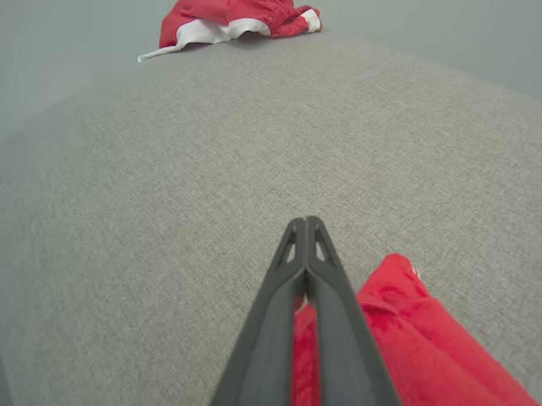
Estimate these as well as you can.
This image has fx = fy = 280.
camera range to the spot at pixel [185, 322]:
156 mm
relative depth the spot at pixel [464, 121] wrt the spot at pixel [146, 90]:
-103 mm
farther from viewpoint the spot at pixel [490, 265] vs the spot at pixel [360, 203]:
the spot at pixel [360, 203]
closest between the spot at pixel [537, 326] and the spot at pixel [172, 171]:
the spot at pixel [537, 326]
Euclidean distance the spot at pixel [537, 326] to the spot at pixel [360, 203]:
109 mm
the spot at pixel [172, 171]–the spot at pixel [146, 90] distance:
150 mm
